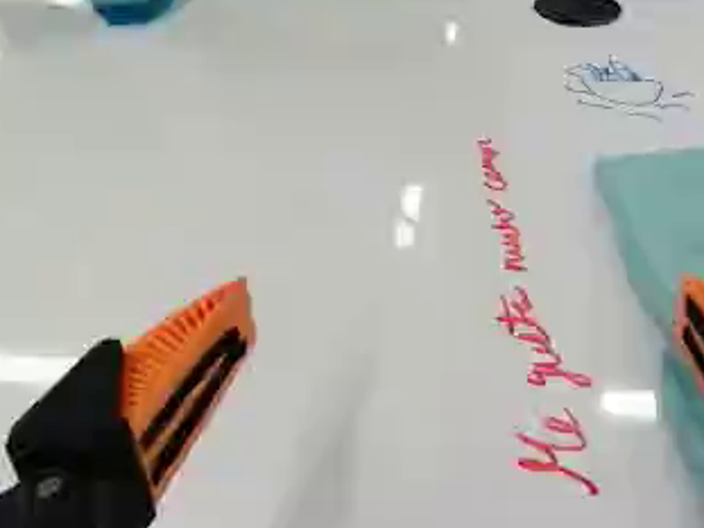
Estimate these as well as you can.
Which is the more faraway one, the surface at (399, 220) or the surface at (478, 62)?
The surface at (478, 62)
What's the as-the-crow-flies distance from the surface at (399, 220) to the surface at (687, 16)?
39.4 cm
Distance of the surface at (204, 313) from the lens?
16.9 cm
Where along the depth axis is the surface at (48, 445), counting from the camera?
12.4 cm
